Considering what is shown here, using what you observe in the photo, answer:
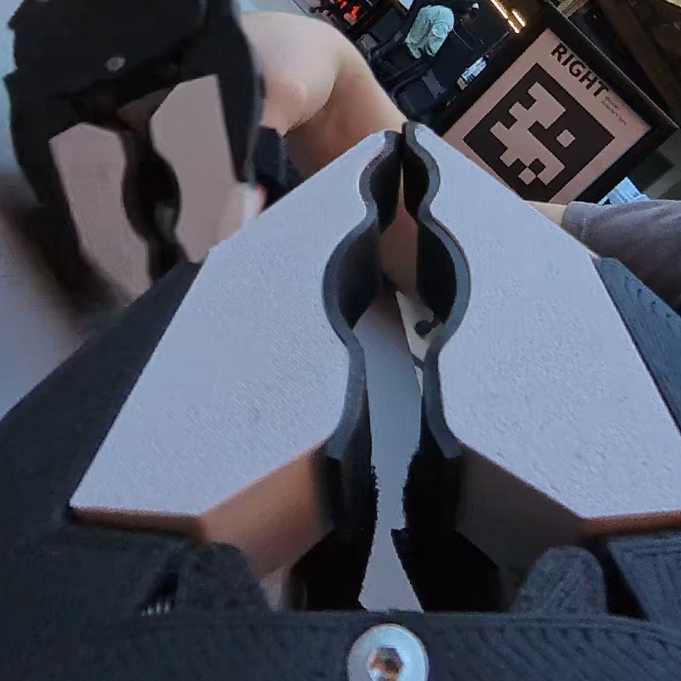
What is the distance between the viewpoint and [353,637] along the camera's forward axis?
59mm

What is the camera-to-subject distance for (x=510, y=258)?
9.4cm

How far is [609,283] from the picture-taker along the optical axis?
0.09 meters

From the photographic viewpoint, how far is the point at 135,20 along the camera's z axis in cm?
22.5

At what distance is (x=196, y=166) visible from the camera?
22.1 cm

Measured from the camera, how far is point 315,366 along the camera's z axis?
0.272 feet

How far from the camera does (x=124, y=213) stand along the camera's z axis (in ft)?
0.74
